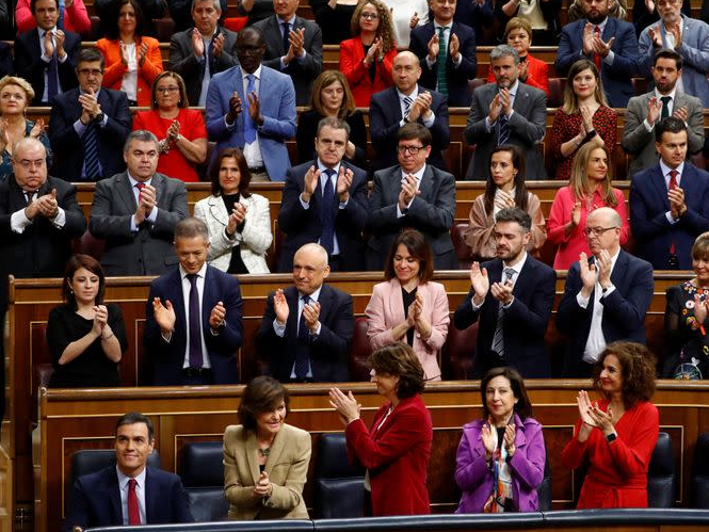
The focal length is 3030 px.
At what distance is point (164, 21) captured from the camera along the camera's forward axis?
17.3 metres

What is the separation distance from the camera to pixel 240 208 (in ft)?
39.9

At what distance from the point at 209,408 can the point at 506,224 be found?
1.45 m

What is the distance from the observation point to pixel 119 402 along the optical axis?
1031 cm

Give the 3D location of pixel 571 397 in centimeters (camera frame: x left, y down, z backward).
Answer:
(-77, 46, -1068)

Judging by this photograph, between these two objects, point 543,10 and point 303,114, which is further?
point 543,10

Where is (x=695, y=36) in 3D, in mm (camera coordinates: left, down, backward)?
(-1794, -1205, -15911)

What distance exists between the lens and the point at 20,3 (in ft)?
53.8

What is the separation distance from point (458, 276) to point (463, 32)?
357cm

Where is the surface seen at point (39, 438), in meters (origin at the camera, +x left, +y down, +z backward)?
(1.07, 0.59, -10.30)

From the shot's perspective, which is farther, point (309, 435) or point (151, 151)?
point (151, 151)

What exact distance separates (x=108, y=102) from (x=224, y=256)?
1.66 m

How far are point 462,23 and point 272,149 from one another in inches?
88.9

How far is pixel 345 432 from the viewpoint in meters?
9.43

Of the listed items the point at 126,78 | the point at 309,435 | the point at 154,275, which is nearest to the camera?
the point at 309,435

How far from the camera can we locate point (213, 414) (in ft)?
34.3

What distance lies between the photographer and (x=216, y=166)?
1253 centimetres

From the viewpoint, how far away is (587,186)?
41.9ft

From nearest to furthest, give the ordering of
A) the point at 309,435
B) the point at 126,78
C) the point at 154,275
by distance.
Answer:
the point at 309,435, the point at 154,275, the point at 126,78

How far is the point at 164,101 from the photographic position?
45.2 feet

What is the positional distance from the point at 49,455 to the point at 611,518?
7.68 ft

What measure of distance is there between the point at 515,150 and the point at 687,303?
159cm

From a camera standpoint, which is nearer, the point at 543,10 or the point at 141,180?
the point at 141,180
